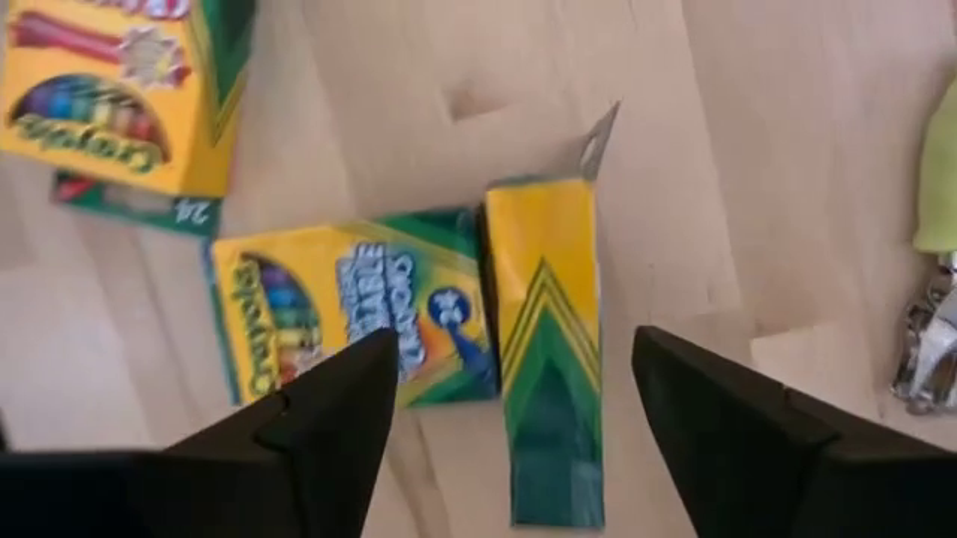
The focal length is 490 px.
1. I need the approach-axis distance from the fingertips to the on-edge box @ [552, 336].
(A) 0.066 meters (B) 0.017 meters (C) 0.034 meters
(B) 0.017 meters
